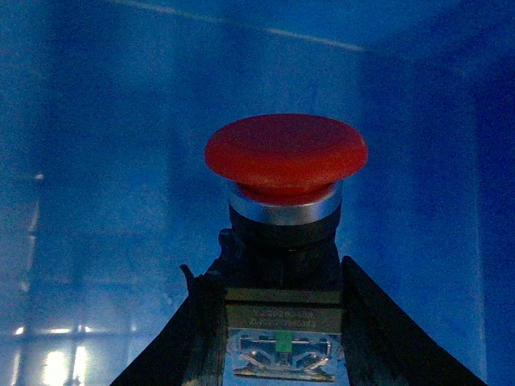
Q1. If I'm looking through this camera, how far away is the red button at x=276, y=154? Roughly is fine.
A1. Estimated at 7 centimetres.

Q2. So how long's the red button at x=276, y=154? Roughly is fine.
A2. Around 4 centimetres long.

